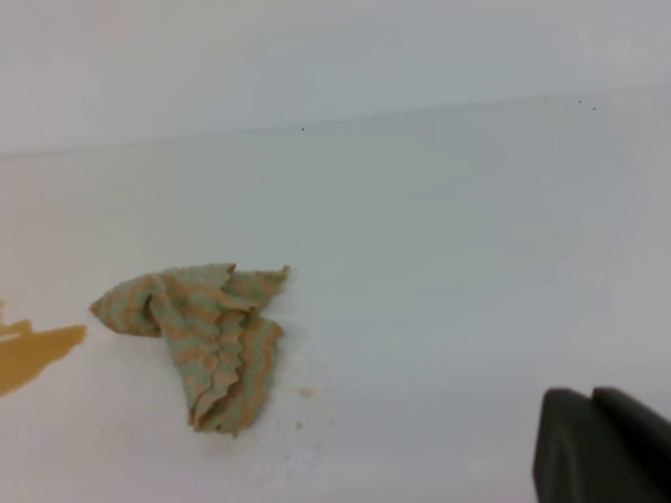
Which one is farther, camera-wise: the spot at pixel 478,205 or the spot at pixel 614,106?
I'd go with the spot at pixel 614,106.
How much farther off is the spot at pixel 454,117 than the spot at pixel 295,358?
The spot at pixel 454,117 is farther by 22.4 cm.
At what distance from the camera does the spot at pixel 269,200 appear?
It's 51.5 cm away.
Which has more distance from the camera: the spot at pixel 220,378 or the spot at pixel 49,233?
The spot at pixel 49,233 is the farther one.
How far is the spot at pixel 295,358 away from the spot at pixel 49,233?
Roughly 24.4 cm.
